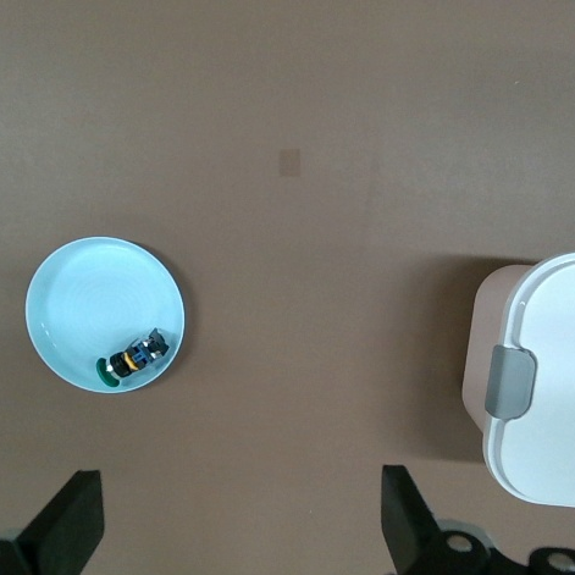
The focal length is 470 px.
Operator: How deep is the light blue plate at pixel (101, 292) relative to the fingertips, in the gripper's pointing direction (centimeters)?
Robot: Approximately 39.4 cm
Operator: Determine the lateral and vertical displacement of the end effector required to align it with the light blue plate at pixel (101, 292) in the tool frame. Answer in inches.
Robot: Left by 7.6 in and up by 1.4 in
